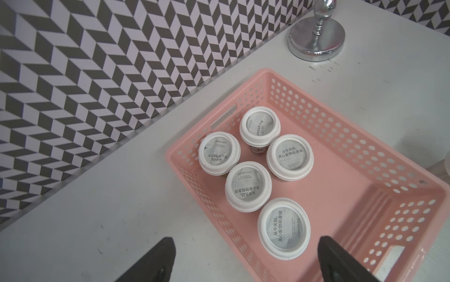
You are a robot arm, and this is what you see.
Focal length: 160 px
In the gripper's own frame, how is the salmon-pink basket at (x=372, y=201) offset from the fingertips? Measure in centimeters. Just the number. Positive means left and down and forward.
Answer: (-23.7, 11.1, 14.6)
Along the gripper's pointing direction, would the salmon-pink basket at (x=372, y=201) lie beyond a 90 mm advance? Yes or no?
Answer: Yes
